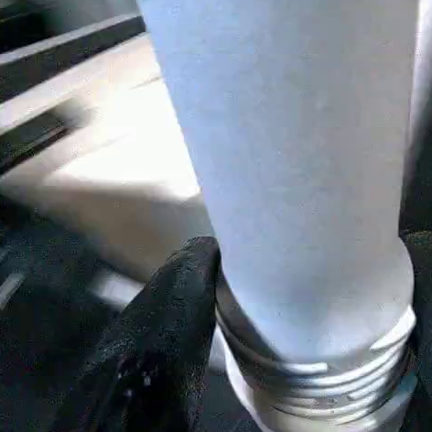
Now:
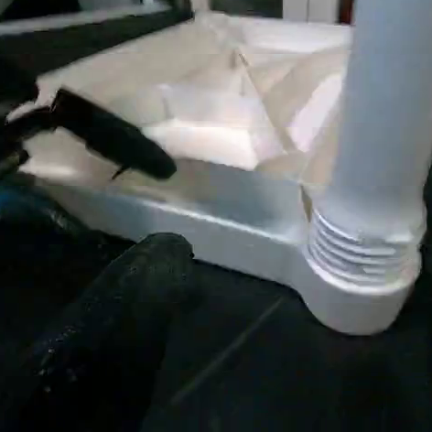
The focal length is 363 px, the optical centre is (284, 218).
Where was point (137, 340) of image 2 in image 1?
on the gripper
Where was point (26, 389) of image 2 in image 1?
on the gripper
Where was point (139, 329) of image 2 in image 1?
on the gripper
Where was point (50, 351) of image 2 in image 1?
on the gripper
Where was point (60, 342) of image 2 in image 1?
on the gripper
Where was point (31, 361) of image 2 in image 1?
on the gripper
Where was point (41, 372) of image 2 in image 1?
on the gripper
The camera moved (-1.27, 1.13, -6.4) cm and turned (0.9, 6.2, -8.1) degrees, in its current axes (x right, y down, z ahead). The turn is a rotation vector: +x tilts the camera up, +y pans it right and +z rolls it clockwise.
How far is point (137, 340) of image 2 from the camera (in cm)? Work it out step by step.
In image 1: it moves with the camera, so can't triangulate
Depth by eye ~ 7.4 cm
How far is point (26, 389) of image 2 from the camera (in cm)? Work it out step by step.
In image 1: it moves with the camera, so can't triangulate
Depth by eye ~ 5.2 cm
